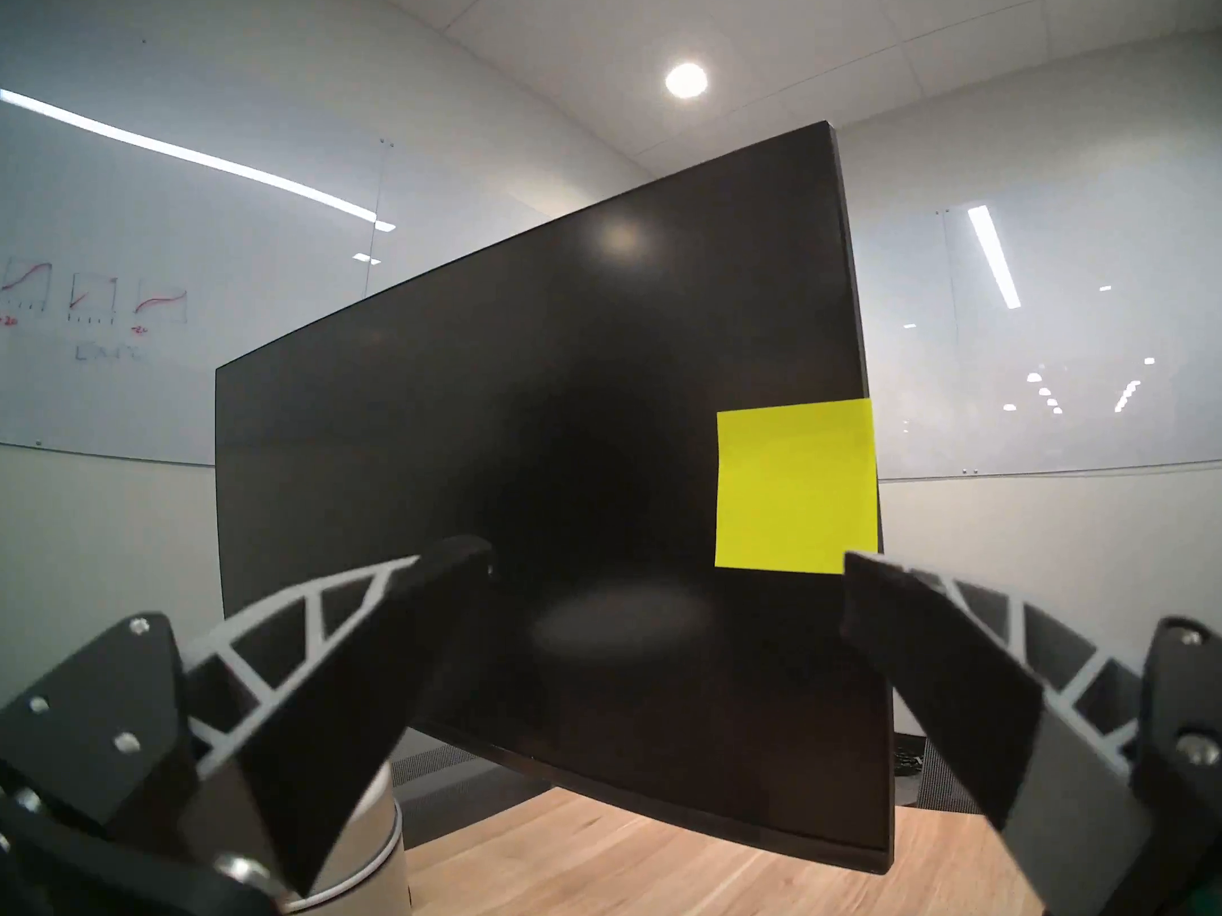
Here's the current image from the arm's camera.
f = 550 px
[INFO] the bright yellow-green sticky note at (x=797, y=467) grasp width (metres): 0.074
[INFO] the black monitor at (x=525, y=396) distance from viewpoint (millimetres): 350
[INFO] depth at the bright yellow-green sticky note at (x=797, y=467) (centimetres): 25.1
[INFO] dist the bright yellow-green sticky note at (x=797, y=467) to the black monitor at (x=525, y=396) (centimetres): 18.2
